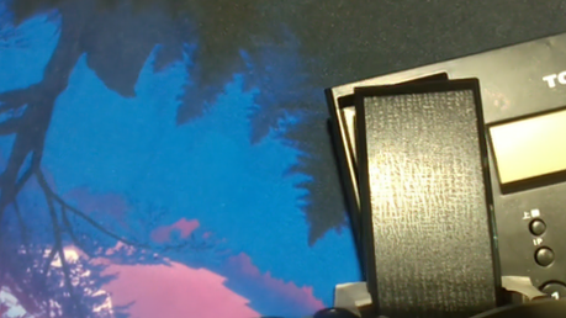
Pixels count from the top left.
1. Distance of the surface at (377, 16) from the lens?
28.4 cm.
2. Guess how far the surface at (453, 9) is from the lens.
27.8 cm.
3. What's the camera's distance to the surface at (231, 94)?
28.9 cm.
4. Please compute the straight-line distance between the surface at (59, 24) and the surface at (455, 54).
20.8 cm.
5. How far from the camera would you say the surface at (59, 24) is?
31.0 cm.
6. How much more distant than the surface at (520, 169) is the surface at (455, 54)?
5.8 cm.
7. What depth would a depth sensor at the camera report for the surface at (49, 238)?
29.2 cm.
